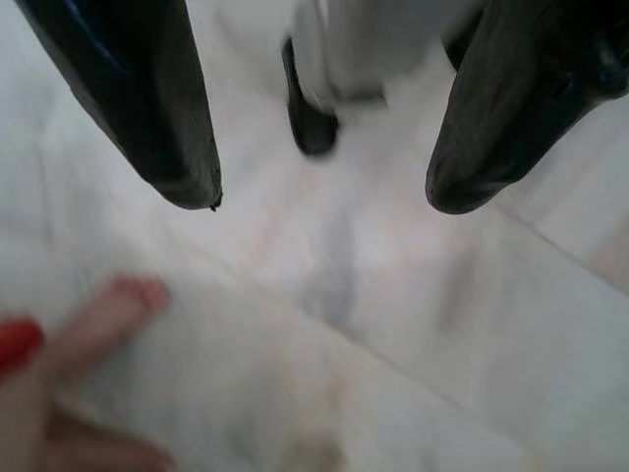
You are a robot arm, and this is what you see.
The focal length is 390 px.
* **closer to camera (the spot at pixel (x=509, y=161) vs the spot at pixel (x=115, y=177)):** The spot at pixel (x=509, y=161)
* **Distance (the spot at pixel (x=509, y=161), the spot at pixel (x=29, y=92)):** 711 millimeters
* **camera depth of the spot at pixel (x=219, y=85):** 585 millimeters
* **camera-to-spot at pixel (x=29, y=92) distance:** 578 millimeters
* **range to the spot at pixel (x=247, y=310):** 617 millimeters
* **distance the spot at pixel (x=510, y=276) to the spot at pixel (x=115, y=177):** 650 millimeters
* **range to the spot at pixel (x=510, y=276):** 655 millimeters
